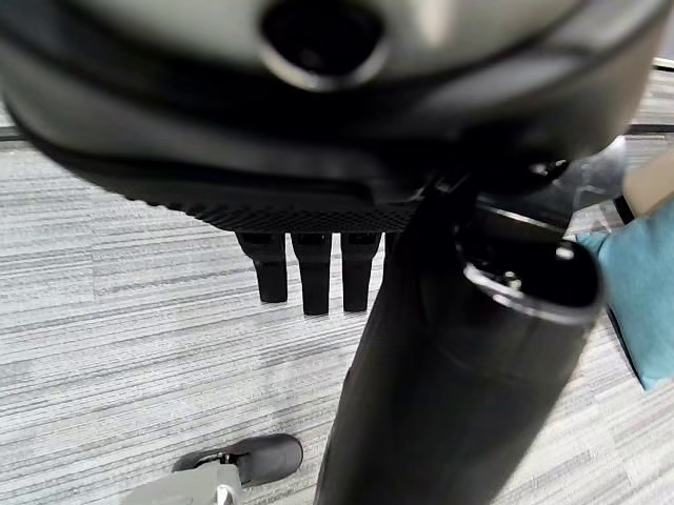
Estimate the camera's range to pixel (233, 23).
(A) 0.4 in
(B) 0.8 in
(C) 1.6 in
C

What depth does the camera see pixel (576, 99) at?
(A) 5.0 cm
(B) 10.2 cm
A

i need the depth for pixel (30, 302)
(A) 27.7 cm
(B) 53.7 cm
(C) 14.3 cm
B

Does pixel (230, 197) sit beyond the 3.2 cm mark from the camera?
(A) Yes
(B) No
A

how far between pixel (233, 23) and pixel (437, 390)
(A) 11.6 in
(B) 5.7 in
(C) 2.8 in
C

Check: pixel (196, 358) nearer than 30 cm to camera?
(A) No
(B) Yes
A

